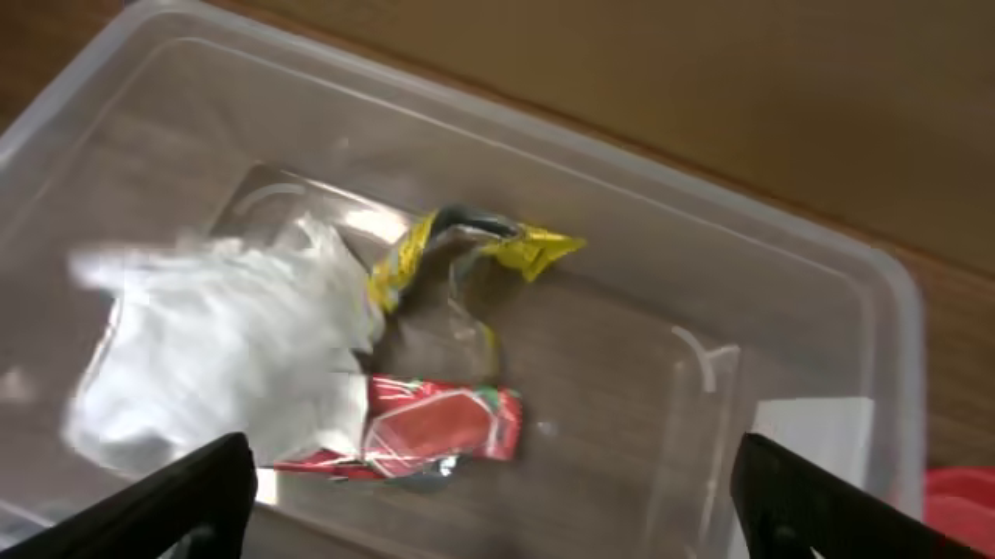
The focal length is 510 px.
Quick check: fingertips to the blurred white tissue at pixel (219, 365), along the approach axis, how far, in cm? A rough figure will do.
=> 9
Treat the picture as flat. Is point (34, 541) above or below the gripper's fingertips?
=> below
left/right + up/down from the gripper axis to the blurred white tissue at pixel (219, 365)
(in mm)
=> left: 107 and down: 43
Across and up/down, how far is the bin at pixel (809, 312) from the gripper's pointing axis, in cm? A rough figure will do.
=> right: 13 and down: 3
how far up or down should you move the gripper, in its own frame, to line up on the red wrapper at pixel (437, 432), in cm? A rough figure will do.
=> down: 9
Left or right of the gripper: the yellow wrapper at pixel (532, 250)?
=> right
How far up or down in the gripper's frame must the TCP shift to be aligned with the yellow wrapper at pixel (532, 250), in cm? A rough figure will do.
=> down: 2
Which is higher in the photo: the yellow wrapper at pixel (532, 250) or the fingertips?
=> the yellow wrapper at pixel (532, 250)
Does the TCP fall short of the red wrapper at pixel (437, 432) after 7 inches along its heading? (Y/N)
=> N
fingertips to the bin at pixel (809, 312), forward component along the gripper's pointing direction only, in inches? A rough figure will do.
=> 5
